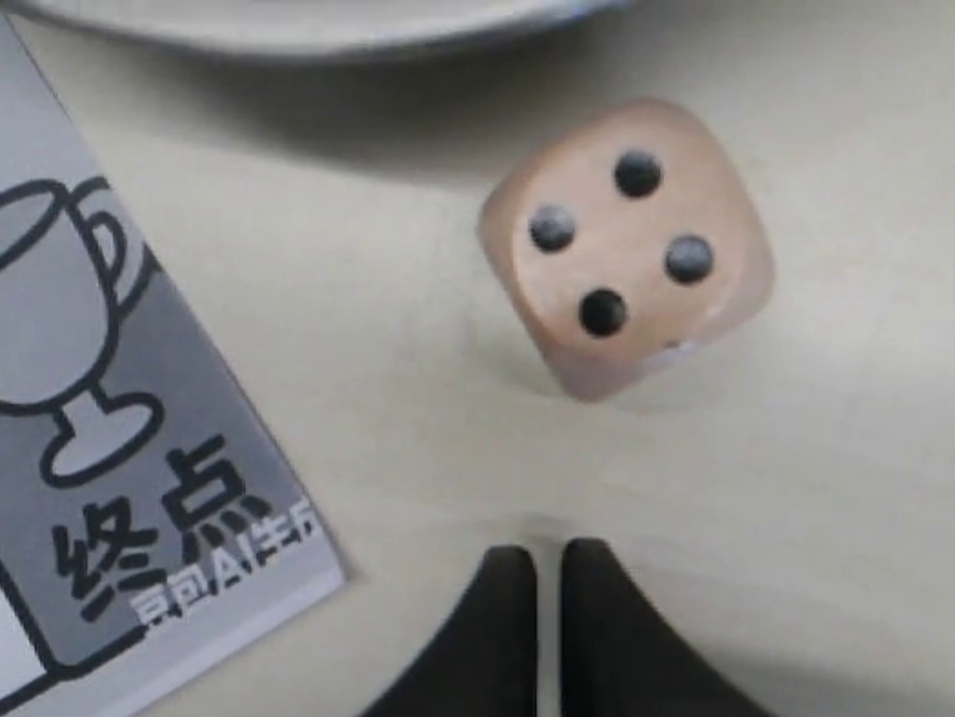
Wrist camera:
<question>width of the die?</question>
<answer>roughly 2.9 centimeters</answer>
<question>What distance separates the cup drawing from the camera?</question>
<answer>roughly 14.0 centimeters</answer>
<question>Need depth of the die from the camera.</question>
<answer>roughly 10.3 centimeters</answer>
